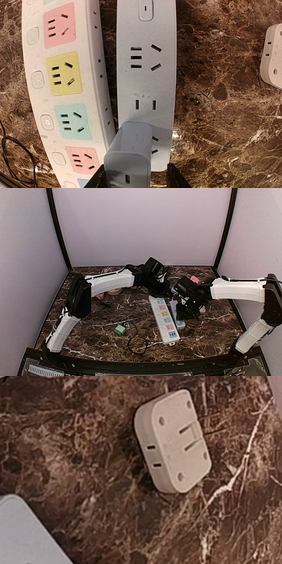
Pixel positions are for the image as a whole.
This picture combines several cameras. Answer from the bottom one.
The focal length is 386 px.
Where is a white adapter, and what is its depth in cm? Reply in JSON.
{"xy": [173, 441], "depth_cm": 25.4}
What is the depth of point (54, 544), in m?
0.172
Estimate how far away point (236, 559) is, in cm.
33.2
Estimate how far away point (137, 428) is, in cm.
25.1
